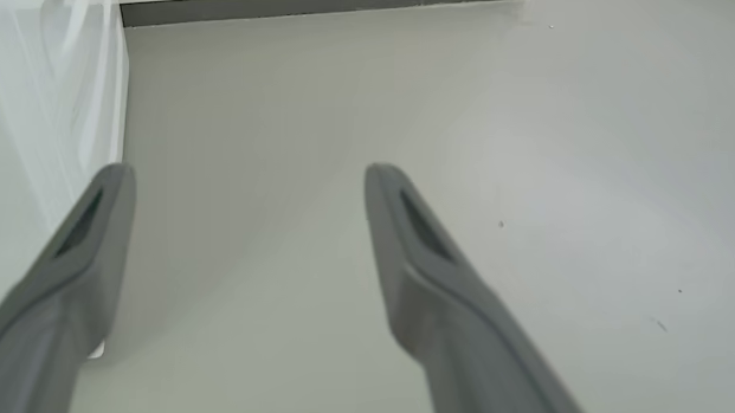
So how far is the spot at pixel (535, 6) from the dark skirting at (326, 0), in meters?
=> Just about 0.362 meters.
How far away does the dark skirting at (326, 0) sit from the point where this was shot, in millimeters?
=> 937 millimeters.
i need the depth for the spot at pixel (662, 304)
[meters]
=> 0.677 meters from the camera.
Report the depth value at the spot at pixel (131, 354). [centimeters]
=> Depth: 54.1 centimeters.
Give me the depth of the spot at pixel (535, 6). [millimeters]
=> 1040 millimeters or so.
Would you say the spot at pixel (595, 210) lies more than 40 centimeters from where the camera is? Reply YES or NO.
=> YES
